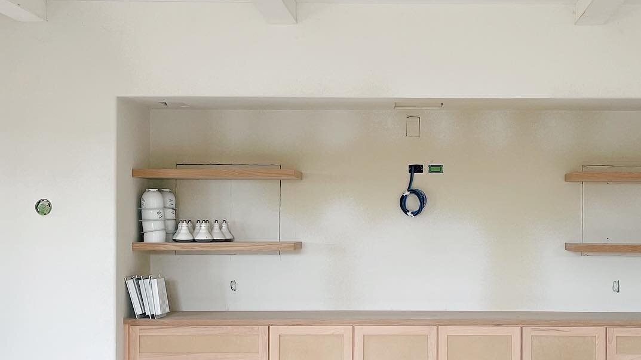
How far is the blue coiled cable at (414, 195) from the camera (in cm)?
587.1
